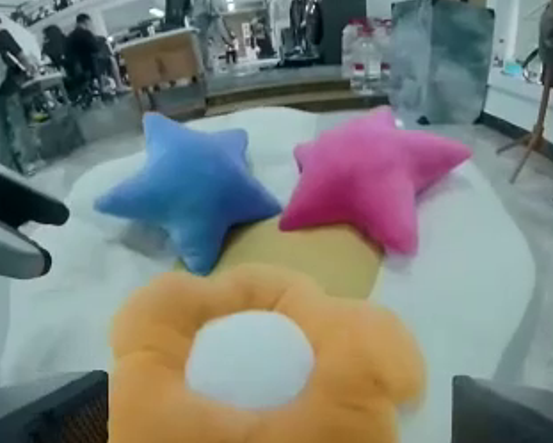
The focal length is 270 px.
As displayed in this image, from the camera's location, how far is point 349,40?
7.357 ft

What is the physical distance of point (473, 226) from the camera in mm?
382

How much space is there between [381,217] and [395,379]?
26.1 cm

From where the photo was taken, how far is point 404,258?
0.392 metres

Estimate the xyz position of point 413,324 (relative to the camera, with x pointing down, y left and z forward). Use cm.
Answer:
(13.0, -17.7, 31.2)

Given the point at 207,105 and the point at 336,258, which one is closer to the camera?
the point at 336,258

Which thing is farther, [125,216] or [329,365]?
[125,216]

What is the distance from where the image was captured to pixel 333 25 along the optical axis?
8.730ft

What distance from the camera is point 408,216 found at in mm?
381

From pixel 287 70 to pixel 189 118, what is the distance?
117.5cm

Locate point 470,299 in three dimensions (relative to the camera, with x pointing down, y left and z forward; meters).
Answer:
(0.100, -0.260, 0.309)

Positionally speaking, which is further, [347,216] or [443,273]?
[347,216]

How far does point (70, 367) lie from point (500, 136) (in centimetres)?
236.8

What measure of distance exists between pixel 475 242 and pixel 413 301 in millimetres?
144

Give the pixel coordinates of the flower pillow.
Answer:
(264, 394)

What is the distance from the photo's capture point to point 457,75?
156.6cm

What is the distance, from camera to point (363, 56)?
2.088 metres

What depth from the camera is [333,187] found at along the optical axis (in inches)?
18.14
